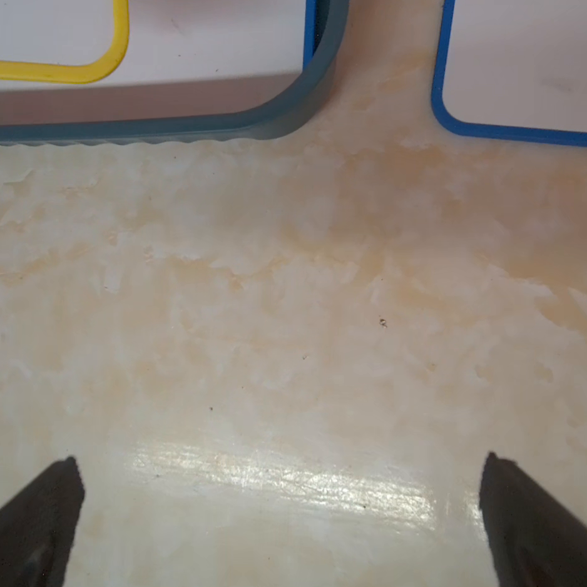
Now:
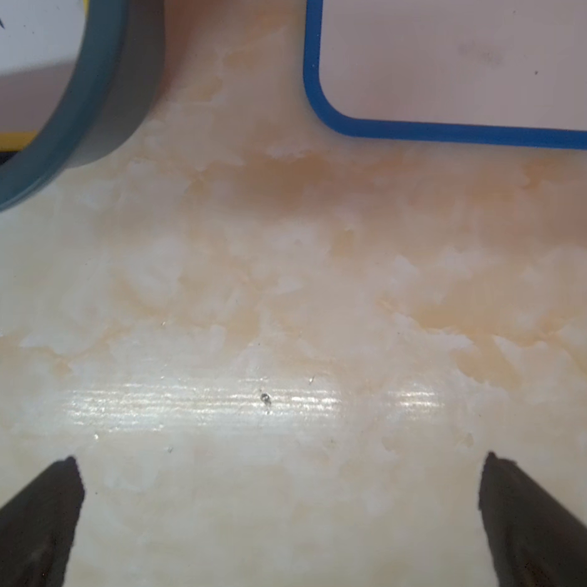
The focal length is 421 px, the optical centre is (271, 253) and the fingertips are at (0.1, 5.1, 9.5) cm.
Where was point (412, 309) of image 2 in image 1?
[503, 261]
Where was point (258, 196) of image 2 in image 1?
[391, 173]
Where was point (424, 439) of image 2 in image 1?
[511, 371]
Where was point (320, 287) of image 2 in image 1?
[432, 240]
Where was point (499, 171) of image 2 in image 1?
[572, 164]
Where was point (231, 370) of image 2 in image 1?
[358, 297]
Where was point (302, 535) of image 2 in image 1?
[402, 446]
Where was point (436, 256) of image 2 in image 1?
[523, 223]
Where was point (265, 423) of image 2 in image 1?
[380, 343]
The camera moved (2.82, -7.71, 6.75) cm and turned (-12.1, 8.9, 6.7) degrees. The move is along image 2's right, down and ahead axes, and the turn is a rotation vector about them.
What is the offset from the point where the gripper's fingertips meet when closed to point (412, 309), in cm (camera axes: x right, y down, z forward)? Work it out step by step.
In image 1: (503, 261)
Lens distortion: small
With the camera's turn undone = (503, 261) rotated by (12.1, -8.9, -6.7) degrees = (423, 151)
Disparity in y = 151 - 309 = -158 px
Pixels from centre = 151 - 253 = -102 px
Depth = (focal length * move down - pixels from centre * move ahead) / disparity = (421 * (-7.71) - (-102) * 6.75) / (-158) = (-3245.91 - (-688.5)) / (-158) = -2557.41 / (-158) = 16.2 cm
Right of the camera ≈ 5.4 cm
Down from the camera ≈ 2.0 cm
From the fingertips = (right, down, depth) - fingertips = (5.4, 2.0, 16.2) - (0.1, 5.1, 9.5) = (5.3, -3.1, 6.7) cm
Would closing now pinch that exact spot? no
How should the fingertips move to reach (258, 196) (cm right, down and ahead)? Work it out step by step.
In image 1: (391, 173)
Lens distortion: small
With the camera's turn undone = (391, 173) rotated by (12.1, -8.9, -6.7) degrees = (313, 69)
Disparity in y = 69 - 196 = -127 px
Pixels from centre = 69 - 253 = -184 px
Depth = (focal length * move down - pixels from centre * move ahead) / disparity = (421 * (-7.71) - (-184) * 6.75) / (-127) = (-3245.91 - (-1242)) / (-127) = -2003.91 / (-127) = 15.8 cm
Right of the camera = (x - centre x) * depth / focal length = (258 - 271) * 15.8 / 421 = -0.5 cm
Down from the camera = (y - centre y) * depth / focal length = (196 - 253) * 15.8 / 421 = -2.1 cm
From the fingertips = (right, down, depth) - fingertips = (-0.5, -2.1, 15.8) - (0.1, 5.1, 9.5) = (-0.6, -7.2, 6.3) cm
Would closing now pinch that exact spot? no
